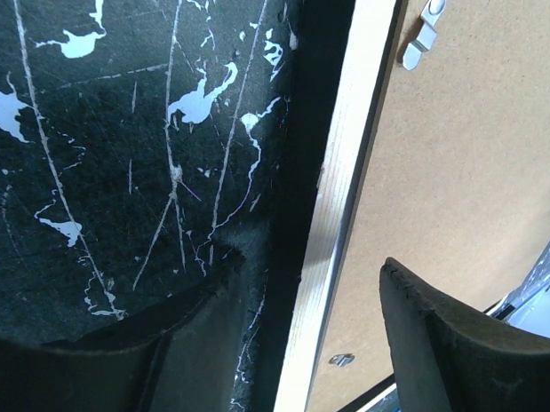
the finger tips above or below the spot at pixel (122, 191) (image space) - below
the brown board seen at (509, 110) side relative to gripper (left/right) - right
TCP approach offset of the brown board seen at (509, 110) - 0.09 meters
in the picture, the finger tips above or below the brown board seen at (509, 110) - below
